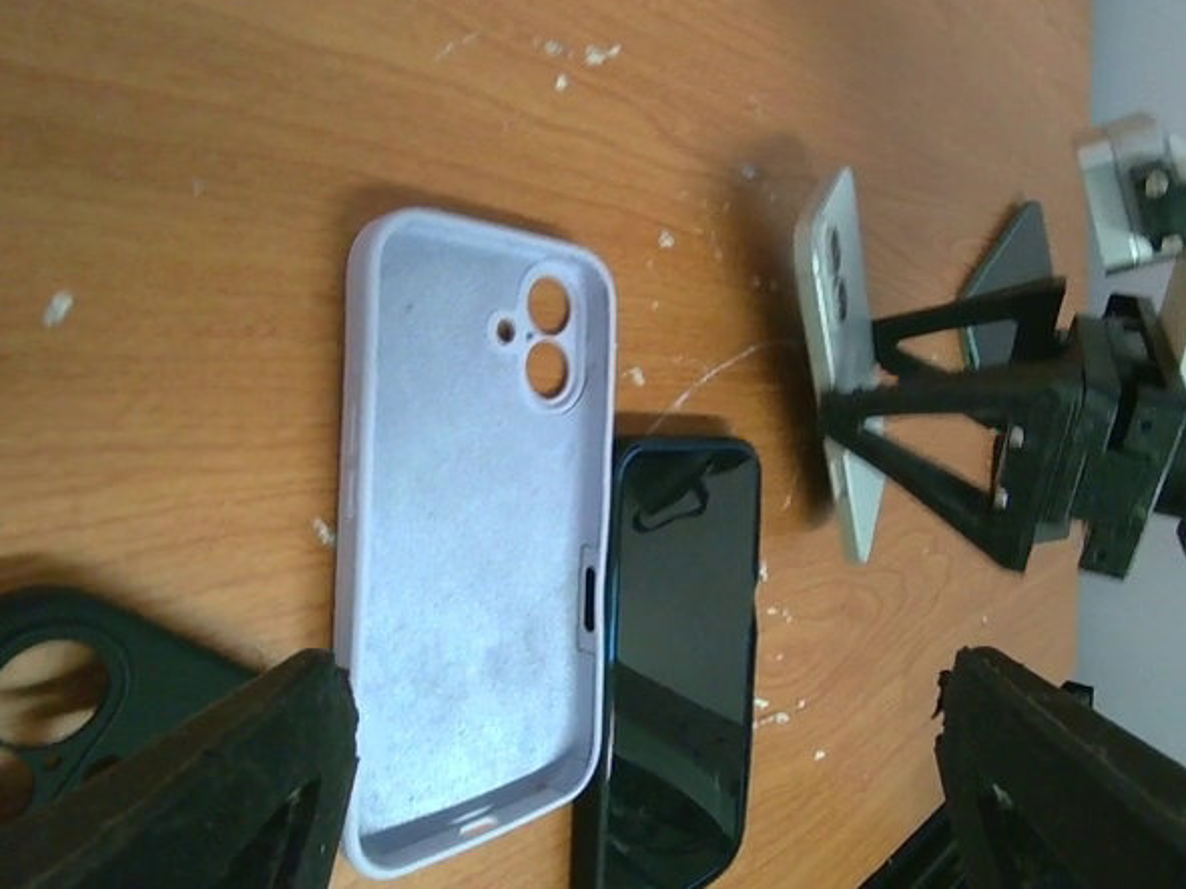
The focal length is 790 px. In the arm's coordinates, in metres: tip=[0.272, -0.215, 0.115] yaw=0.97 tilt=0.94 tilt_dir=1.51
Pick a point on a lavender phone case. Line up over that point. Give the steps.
Lavender phone case: at (472, 548)
Where the gripper would land: (267, 577)
Offset right in the picture ≈ 0.050 m
Offset up in the picture ≈ -0.001 m
Picture right, in the arm's axes = (cos(yaw), sin(yaw)) = (cos(0.97), sin(0.97)) = (0.565, 0.825)
Picture up, in the arm's axes = (-sin(yaw), cos(yaw)) = (-0.825, 0.565)
Move = offset right × picture right + offset up × picture up = 0.050 × (0.565, 0.825) + (-0.001) × (-0.825, 0.565) = (0.029, 0.041) m
New position = tip + move = (0.272, -0.215) + (0.029, 0.041) = (0.301, -0.174) m
Distance to move = √(0.029² + 0.041²) = 0.050 m
Lined up to begin with (within 0.02 m)? 0.050 ≥ 0.02, so no
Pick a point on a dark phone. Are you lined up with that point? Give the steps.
Dark phone: at (673, 669)
Where the gripper would land: (267, 577)
Offset right in the picture ≈ 0.121 m
Offset up in the picture ≈ -0.048 m
Picture right, in the arm's axes = (cos(yaw), sin(yaw)) = (cos(0.97), sin(0.97)) = (0.565, 0.825)
Picture up, in the arm's axes = (-sin(yaw), cos(yaw)) = (-0.825, 0.565)
Move = offset right × picture right + offset up × picture up = 0.121 × (0.565, 0.825) + (-0.048) × (-0.825, 0.565) = (0.108, 0.073) m
New position = tip + move = (0.272, -0.215) + (0.108, 0.073) = (0.380, -0.142) m
Distance to move = √(0.108² + 0.073²) = 0.130 m
Lined up (within 0.02 m)? 0.130 ≥ 0.02, so no
